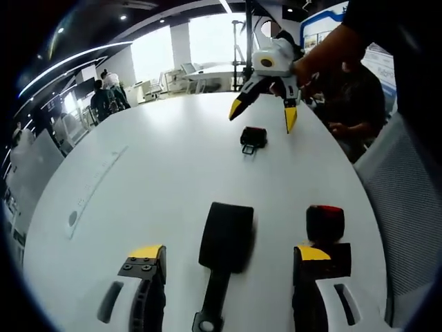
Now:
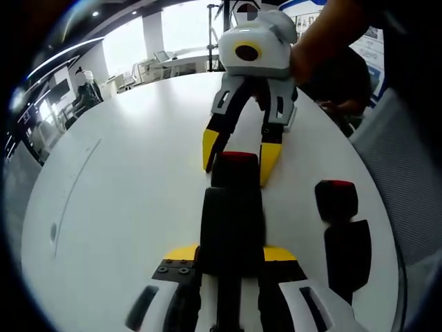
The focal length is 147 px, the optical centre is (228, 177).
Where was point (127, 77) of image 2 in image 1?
[154, 84]
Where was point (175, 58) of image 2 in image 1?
[201, 72]
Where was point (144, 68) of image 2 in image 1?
[171, 78]
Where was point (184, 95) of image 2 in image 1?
[206, 114]
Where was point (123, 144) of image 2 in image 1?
[149, 152]
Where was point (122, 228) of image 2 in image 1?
[141, 222]
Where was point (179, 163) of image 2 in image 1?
[196, 176]
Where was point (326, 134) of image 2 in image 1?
[331, 160]
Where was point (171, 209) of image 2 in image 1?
[185, 212]
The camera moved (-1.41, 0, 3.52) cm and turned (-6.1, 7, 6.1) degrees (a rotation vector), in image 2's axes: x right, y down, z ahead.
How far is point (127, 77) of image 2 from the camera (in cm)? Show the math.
Match in image 1: (154, 84)
Lens distortion: too large to triangulate
Depth ≈ 226.1 cm
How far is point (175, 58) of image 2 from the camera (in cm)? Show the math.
Match in image 1: (201, 72)
Lens distortion: too large to triangulate
Depth ≈ 127.7 cm
